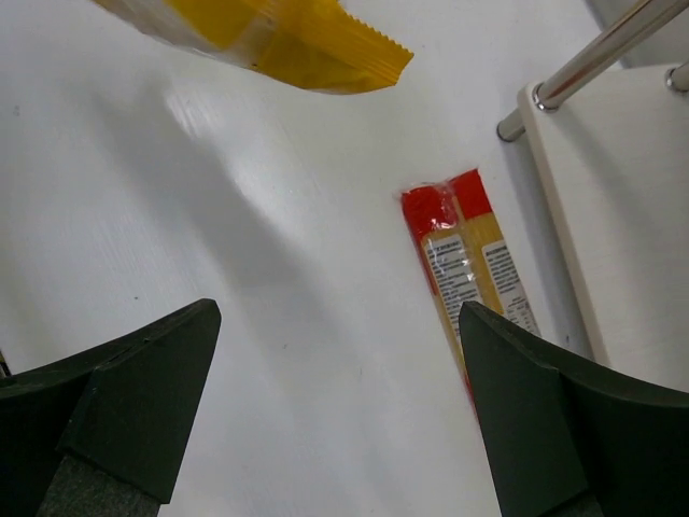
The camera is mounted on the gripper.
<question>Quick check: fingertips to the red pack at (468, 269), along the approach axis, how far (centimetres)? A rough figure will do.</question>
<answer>16 centimetres</answer>
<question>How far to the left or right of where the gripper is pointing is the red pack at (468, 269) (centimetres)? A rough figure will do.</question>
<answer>11 centimetres to the right</answer>
